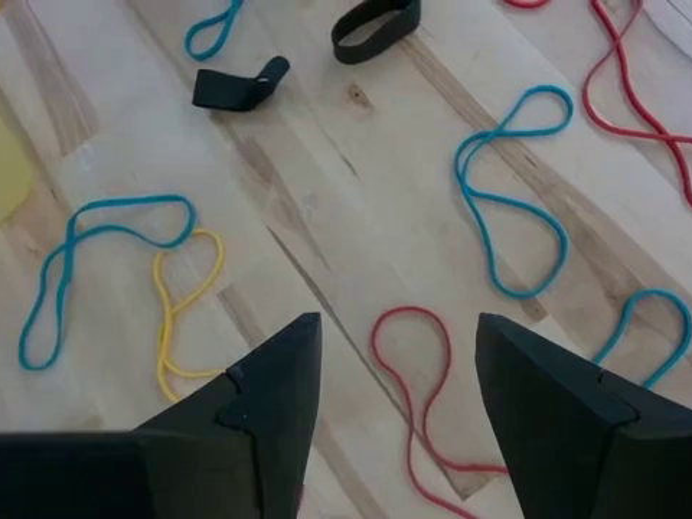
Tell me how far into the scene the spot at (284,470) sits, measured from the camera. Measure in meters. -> about 0.075 m
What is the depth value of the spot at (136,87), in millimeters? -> about 290 mm
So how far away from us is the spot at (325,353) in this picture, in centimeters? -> about 24.0 cm
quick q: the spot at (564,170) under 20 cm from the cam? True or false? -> false
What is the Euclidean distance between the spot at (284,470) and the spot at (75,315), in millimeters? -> about 240 mm
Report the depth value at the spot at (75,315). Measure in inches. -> about 10.6 in
